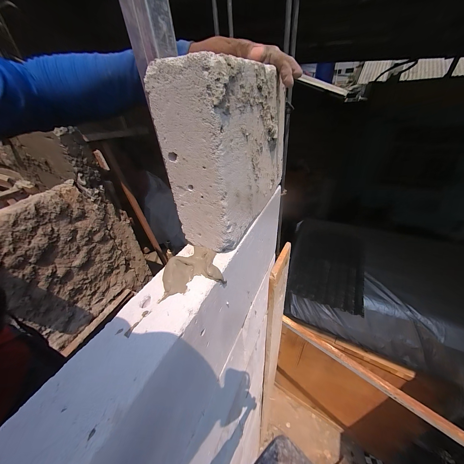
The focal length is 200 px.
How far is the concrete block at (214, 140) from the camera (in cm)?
28.1
